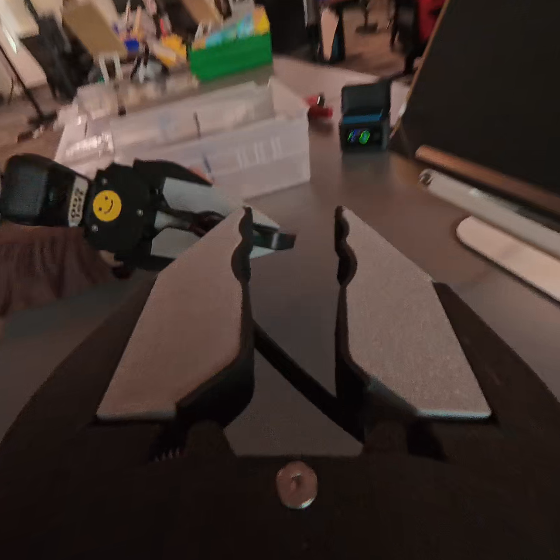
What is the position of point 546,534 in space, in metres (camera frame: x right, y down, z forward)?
(0.037, 0.034, 0.051)

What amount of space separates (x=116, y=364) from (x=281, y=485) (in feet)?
0.135

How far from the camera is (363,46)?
4.444m

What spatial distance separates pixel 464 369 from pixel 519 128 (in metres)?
0.220

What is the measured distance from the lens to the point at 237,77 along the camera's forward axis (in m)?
1.100

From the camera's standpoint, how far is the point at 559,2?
192 mm

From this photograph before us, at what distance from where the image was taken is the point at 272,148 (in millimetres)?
445

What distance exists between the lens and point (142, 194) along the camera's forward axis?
289 millimetres

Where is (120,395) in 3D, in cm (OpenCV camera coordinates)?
(-3.0, 2.1, 7.0)

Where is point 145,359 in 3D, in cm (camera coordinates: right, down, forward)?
(-2.7, 1.5, 7.6)

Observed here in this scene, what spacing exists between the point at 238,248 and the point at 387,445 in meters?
0.067

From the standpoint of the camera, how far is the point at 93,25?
1427mm

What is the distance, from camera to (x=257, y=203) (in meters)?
0.478

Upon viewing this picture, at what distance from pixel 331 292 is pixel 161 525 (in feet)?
0.947

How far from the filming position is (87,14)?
1395 mm

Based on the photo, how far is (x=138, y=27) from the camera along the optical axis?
162.96 inches

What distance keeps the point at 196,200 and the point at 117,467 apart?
0.816ft
